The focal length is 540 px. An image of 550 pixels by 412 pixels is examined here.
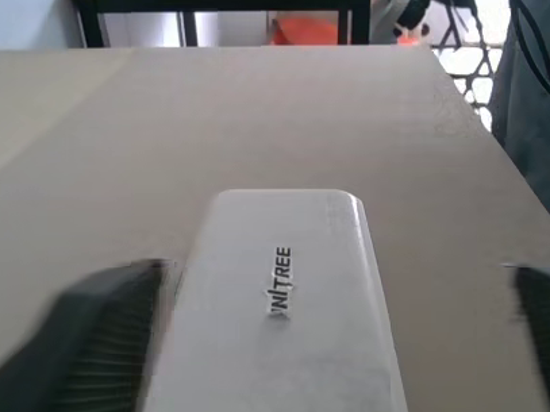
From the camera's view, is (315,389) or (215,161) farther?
(215,161)

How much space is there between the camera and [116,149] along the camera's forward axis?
43.5 cm

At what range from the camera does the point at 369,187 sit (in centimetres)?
35.5

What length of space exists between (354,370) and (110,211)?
0.726 feet

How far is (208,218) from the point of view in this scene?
0.842 feet

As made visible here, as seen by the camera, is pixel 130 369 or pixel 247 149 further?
pixel 247 149

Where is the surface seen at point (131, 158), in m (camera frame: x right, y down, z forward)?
(-0.109, -0.035, 0.416)

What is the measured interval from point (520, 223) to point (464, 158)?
10.1cm

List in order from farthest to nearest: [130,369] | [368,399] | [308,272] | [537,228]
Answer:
[537,228]
[308,272]
[368,399]
[130,369]

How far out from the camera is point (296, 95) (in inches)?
21.85

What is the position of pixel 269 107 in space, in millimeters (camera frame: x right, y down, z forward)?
(-5, -94, 519)

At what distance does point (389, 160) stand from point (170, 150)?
0.17 meters

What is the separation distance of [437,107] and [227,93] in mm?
211

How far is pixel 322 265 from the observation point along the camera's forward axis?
215mm

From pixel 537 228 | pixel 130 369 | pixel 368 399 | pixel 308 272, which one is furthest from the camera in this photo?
pixel 537 228

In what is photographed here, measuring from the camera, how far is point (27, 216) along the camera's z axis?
0.34 meters

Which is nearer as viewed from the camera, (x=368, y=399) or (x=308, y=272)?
(x=368, y=399)

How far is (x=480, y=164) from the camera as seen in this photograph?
1.252ft

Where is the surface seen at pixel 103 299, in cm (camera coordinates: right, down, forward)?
(-2.4, 1.3, 7.6)

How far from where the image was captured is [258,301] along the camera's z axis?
0.20 metres

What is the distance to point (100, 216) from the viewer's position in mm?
331

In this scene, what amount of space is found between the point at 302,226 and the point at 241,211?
3.3 centimetres
